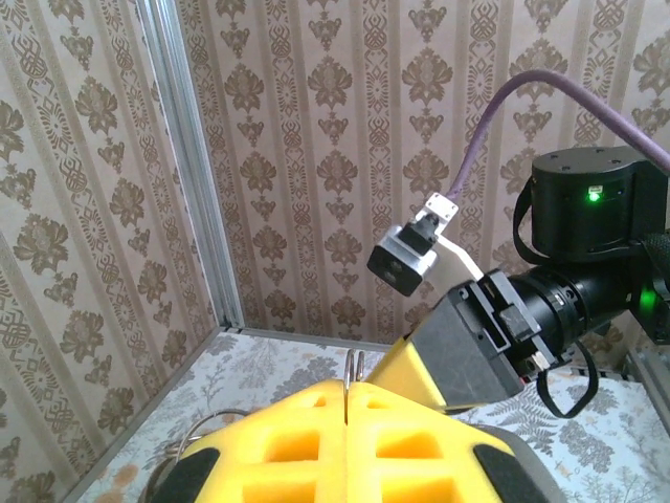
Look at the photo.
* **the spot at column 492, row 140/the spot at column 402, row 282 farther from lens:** the spot at column 492, row 140
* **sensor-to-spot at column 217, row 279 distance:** 32 inches
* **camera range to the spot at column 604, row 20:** 19 inches
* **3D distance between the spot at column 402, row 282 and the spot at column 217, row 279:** 23 inches
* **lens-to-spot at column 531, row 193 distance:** 11 inches
